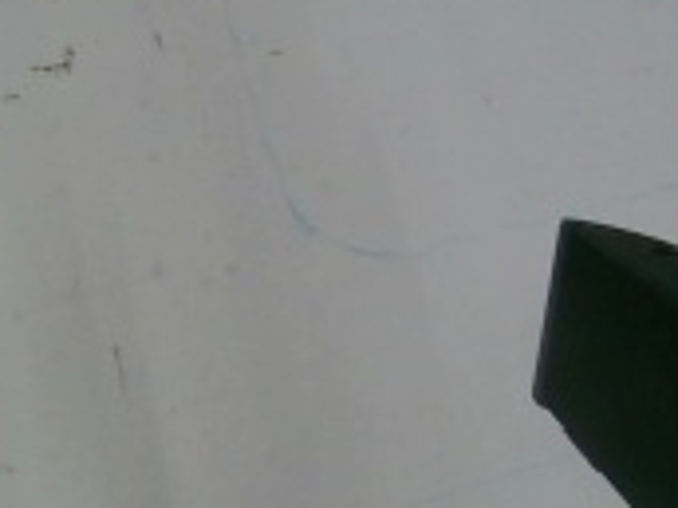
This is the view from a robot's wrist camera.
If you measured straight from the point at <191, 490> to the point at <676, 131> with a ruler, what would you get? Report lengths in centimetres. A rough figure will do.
Approximately 21 centimetres.
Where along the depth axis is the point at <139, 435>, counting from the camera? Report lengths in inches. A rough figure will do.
9 inches from the camera.
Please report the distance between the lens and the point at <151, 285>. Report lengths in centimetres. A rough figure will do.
It's roughly 25 centimetres from the lens.
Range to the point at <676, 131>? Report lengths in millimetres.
It's 332 millimetres away.
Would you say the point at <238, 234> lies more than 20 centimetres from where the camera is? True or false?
true
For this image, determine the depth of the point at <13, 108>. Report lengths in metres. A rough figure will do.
Looks like 0.25 metres.
